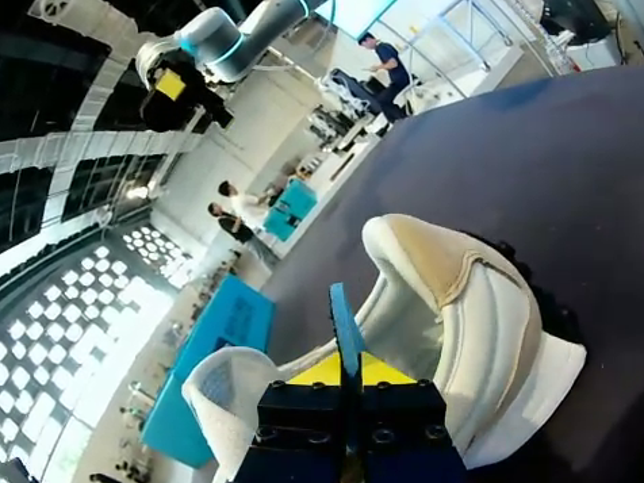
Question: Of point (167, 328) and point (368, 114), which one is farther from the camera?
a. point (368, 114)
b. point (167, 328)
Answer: b. point (167, 328)

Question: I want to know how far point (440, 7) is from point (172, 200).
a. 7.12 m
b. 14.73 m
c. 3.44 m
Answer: a. 7.12 m

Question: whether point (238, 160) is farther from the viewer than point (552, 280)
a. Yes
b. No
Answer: a. Yes

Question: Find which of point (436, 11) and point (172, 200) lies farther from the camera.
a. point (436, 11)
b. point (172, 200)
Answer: b. point (172, 200)

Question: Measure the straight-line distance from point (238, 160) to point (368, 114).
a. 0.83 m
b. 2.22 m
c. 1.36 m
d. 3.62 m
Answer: d. 3.62 m

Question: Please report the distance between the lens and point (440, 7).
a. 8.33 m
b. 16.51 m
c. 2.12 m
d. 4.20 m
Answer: c. 2.12 m

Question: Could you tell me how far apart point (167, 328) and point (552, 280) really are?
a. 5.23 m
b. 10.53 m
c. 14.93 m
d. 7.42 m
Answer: d. 7.42 m

